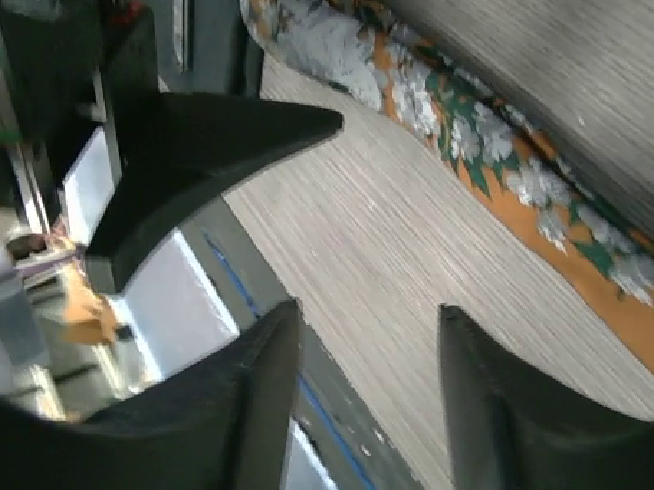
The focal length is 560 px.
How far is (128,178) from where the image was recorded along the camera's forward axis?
8.20 inches

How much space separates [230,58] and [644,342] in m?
0.27

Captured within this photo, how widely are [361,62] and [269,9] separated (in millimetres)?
49

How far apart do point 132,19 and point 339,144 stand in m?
0.12

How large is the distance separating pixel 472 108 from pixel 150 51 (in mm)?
126

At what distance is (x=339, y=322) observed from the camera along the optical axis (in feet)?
1.13

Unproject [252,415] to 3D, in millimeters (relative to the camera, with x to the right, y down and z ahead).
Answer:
(-11, 26, 87)

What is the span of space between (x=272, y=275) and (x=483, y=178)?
23.7 centimetres

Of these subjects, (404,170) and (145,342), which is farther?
(145,342)

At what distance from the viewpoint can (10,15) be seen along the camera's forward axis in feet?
0.43

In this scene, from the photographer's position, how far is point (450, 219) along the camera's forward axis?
0.779 feet

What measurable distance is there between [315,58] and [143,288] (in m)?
0.59

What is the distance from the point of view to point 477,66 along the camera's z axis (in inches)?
7.94

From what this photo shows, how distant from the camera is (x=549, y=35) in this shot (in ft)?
0.57

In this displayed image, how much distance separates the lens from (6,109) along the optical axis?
147 mm

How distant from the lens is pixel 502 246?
21.8 centimetres

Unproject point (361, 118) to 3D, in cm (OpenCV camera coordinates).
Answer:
(1.7, -6.0, 26.8)

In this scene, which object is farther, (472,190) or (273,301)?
(273,301)

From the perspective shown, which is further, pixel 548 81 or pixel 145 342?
pixel 145 342

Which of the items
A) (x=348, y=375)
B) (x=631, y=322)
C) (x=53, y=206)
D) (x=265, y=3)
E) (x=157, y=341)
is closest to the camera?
(x=631, y=322)

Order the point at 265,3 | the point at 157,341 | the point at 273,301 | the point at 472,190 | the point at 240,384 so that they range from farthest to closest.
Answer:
the point at 157,341 → the point at 273,301 → the point at 265,3 → the point at 472,190 → the point at 240,384

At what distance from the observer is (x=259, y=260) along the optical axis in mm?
417

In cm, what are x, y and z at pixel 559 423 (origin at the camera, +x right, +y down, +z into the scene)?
(2.9, 2.2, 6.8)
